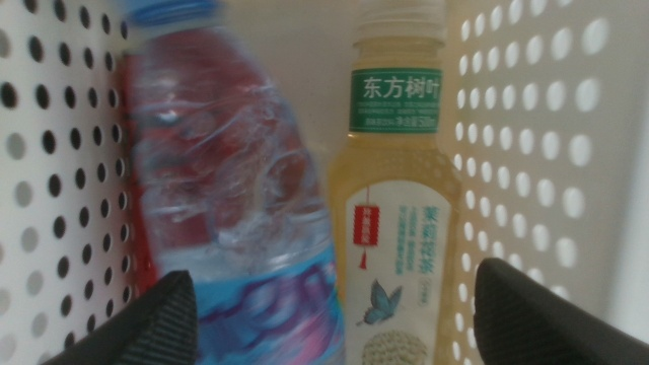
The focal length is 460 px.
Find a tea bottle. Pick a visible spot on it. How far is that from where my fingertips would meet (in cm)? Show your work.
Where the fingertips would meet: pixel (340, 302), depth ≈ 11.9 cm
Tea bottle: pixel (394, 212), depth ≈ 18.5 cm
Forward = object depth - fingertip depth = 18.5 - 11.9 = 6.6 cm
Right of the fingertips ≈ 2.4 cm
Down from the fingertips ≈ -1.9 cm
Total distance = √(forward² + right² + down²) = √(6.6² + 2.4² + (-1.9)²) = 7.3 cm
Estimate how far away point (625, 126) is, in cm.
14.1
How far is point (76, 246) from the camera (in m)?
0.185
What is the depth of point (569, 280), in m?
0.165
